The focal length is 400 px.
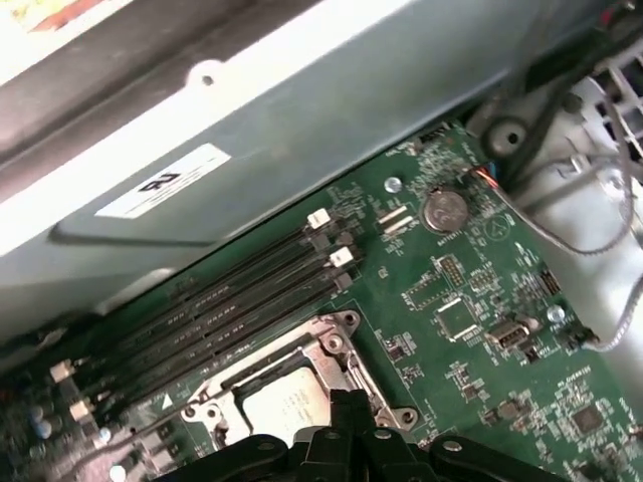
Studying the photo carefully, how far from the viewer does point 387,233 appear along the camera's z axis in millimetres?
197

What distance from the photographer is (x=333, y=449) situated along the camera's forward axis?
100mm

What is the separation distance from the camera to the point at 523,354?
0.190 m

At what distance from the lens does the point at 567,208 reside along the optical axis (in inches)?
8.18

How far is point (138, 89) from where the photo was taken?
5.1cm

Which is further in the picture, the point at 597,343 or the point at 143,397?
the point at 143,397

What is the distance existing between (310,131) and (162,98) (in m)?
0.067

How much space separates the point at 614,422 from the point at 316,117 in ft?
0.673

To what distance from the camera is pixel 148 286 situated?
0.652ft

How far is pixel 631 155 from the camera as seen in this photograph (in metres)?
0.192

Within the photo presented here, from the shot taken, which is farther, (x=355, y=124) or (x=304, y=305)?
(x=304, y=305)

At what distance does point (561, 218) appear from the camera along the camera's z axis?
0.681 feet

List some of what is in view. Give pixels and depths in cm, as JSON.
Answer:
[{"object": "cpu", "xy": [286, 407], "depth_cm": 19.0}]

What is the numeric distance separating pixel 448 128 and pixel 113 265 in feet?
0.519

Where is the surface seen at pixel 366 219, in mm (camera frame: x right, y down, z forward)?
(23, -13, 198)

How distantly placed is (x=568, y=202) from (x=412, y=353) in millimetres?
115

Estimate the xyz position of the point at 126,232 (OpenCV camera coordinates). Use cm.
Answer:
(-5.3, -0.4, 10.9)

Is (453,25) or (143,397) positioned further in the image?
(143,397)
